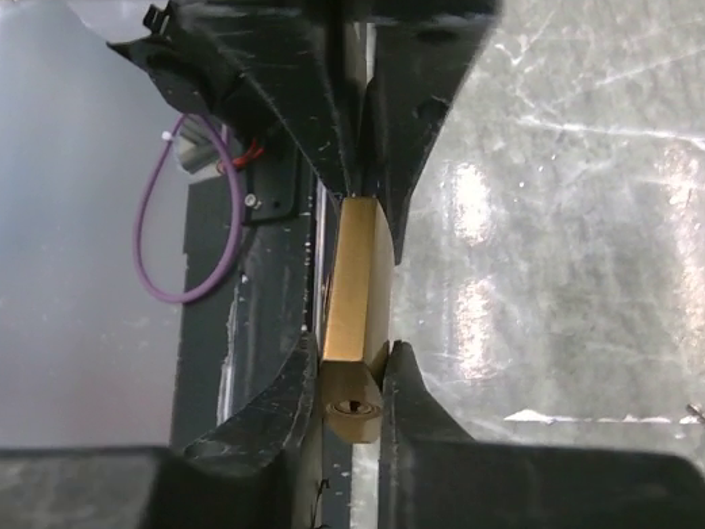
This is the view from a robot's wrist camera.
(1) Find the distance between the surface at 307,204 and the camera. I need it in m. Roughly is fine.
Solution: 0.42
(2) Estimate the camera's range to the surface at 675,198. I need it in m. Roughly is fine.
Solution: 0.30
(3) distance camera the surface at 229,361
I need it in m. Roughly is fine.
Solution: 0.41
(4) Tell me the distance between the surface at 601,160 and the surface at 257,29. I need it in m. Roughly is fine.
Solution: 0.29
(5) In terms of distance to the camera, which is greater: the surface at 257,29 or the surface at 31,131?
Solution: surface at 31,131
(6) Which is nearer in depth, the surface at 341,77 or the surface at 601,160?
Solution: surface at 341,77
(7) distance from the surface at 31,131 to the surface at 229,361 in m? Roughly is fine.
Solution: 0.42
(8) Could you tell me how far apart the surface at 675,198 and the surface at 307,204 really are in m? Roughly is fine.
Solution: 0.25
